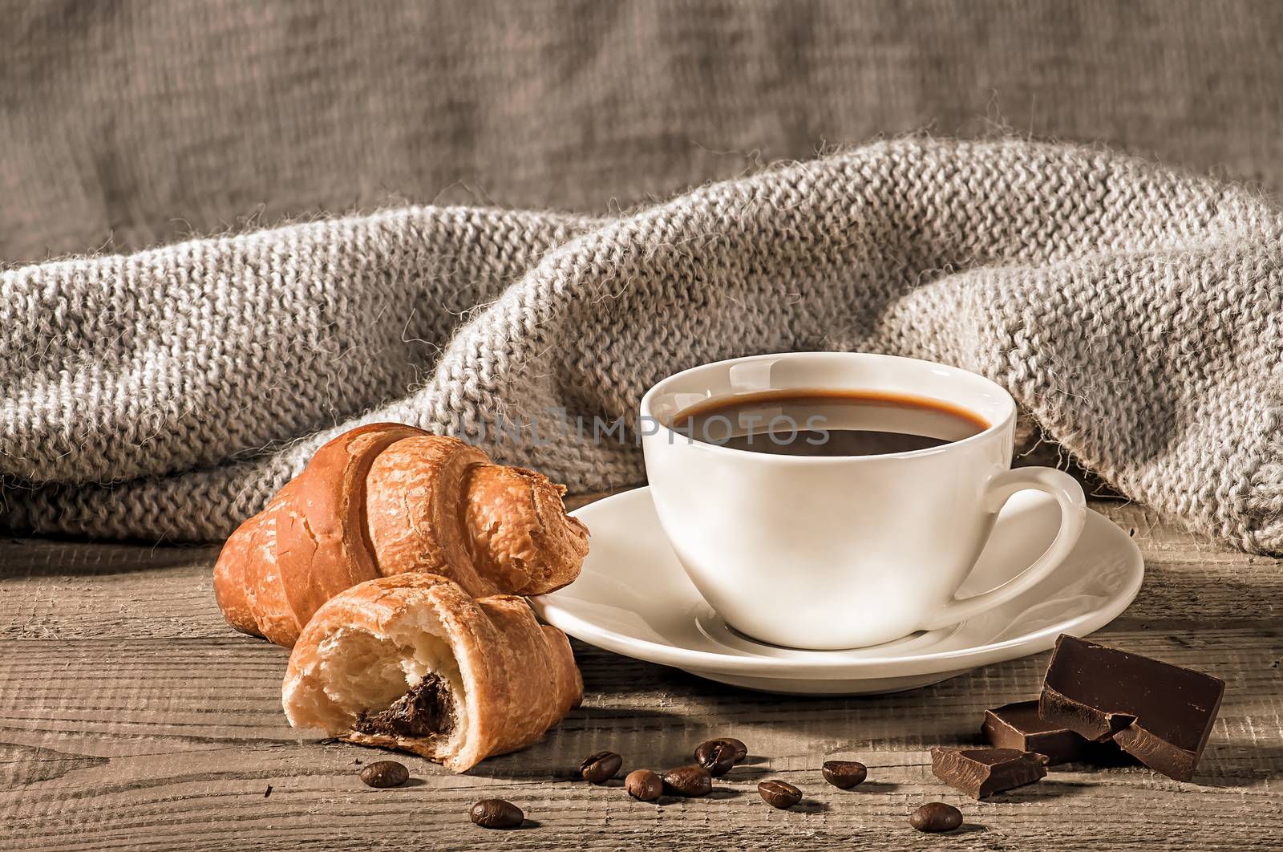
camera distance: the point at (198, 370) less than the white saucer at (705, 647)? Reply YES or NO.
NO
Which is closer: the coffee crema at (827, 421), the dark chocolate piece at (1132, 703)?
dark chocolate piece
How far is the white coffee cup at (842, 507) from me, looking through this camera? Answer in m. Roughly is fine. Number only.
0.46
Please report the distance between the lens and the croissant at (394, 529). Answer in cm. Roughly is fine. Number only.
49
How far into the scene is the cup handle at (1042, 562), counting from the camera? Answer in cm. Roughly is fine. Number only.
48
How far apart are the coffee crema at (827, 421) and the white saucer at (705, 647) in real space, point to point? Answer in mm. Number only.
74
